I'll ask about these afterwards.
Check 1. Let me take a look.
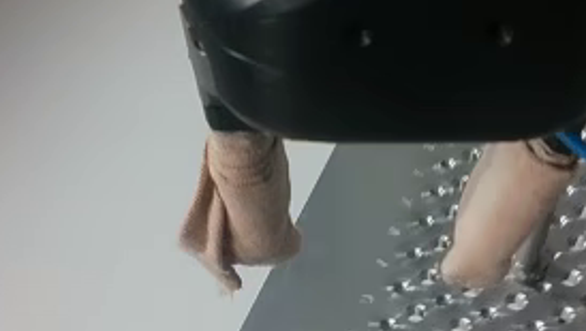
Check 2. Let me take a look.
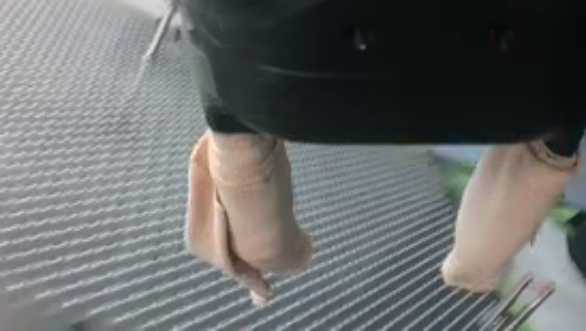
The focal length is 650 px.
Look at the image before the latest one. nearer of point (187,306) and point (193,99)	Point (187,306)
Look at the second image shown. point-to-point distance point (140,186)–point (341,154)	40 centimetres
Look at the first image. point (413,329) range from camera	28 centimetres
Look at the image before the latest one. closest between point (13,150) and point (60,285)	Point (60,285)
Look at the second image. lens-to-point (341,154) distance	100 centimetres
